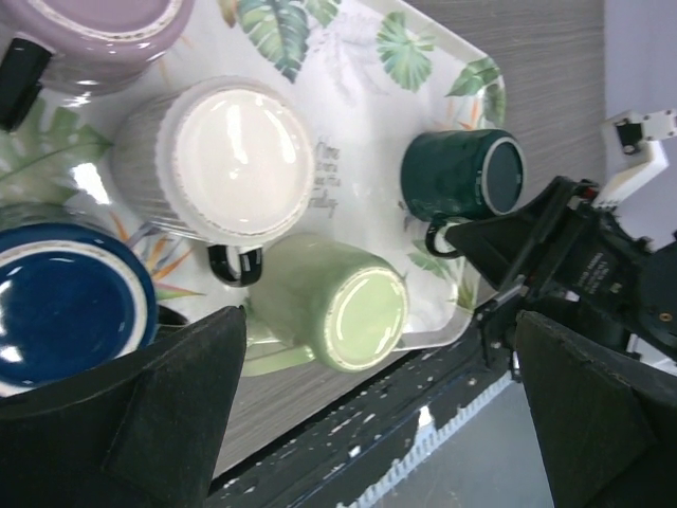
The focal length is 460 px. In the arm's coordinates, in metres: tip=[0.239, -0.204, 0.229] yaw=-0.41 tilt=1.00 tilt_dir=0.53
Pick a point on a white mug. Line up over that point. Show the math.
White mug: at (214, 163)
Going straight down, the gripper lands at: (168, 255)
Error right in the picture ≈ -0.008 m, ignoring height (the point only appears right of the landing spot because of the viewpoint)
Error up in the picture ≈ 0.053 m
Picture right, in the arm's axes = (cos(yaw), sin(yaw)) = (cos(-0.41), sin(-0.41)) = (0.917, -0.399)
Picture up, in the arm's axes = (-sin(yaw), cos(yaw)) = (0.399, 0.917)
Move = error right · picture right + error up · picture up = -0.008 · (0.917, -0.399) + 0.053 · (0.399, 0.917) = (0.014, 0.052) m
Goal = tip + move = (0.239, -0.204) + (0.014, 0.052) = (0.253, -0.152) m
Distance to move = √(0.014² + 0.052²) = 0.054 m
Lined up before moving (within 0.02 m)? 0.054 ≥ 0.02, so no
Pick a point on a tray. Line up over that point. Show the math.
Tray: at (382, 78)
Going straight down, the gripper lands at: (168, 255)
Error right in the picture ≈ 0.182 m
Error up in the picture ≈ 0.141 m
Picture right, in the arm's axes = (cos(yaw), sin(yaw)) = (cos(-0.41), sin(-0.41)) = (0.917, -0.399)
Picture up, in the arm's axes = (-sin(yaw), cos(yaw)) = (0.399, 0.917)
Move = error right · picture right + error up · picture up = 0.182 · (0.917, -0.399) + 0.141 · (0.399, 0.917) = (0.223, 0.057) m
Goal = tip + move = (0.239, -0.204) + (0.223, 0.057) = (0.462, -0.147) m
Distance to move = √(0.223² + 0.057²) = 0.230 m
Lined up before moving (within 0.02 m)? 0.230 ≥ 0.02, so no
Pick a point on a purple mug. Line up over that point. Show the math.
Purple mug: at (83, 44)
Going straight down, the gripper lands at: (168, 255)
Error right in the picture ≈ -0.056 m
Error up in the picture ≈ 0.100 m
Picture right, in the arm's axes = (cos(yaw), sin(yaw)) = (cos(-0.41), sin(-0.41)) = (0.917, -0.399)
Picture up, in the arm's axes = (-sin(yaw), cos(yaw)) = (0.399, 0.917)
Move = error right · picture right + error up · picture up = -0.056 · (0.917, -0.399) + 0.100 · (0.399, 0.917) = (-0.011, 0.114) m
Goal = tip + move = (0.239, -0.204) + (-0.011, 0.114) = (0.228, -0.090) m
Distance to move = √((-0.011)² + 0.114²) = 0.115 m
Lined up before moving (within 0.02 m)? 0.115 ≥ 0.02, so no
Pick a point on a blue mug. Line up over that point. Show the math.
Blue mug: at (49, 301)
Going straight down, the gripper lands at: (168, 255)
Error right in the picture ≈ -0.075 m
Error up in the picture ≈ -0.006 m
Picture right, in the arm's axes = (cos(yaw), sin(yaw)) = (cos(-0.41), sin(-0.41)) = (0.917, -0.399)
Picture up, in the arm's axes = (-sin(yaw), cos(yaw)) = (0.399, 0.917)
Move = error right · picture right + error up · picture up = -0.075 · (0.917, -0.399) + (-0.006) · (0.399, 0.917) = (-0.071, 0.024) m
Goal = tip + move = (0.239, -0.204) + (-0.071, 0.024) = (0.168, -0.180) m
Distance to move = √((-0.071)² + 0.024²) = 0.075 m
Lined up before moving (within 0.02 m)? 0.075 ≥ 0.02, so no
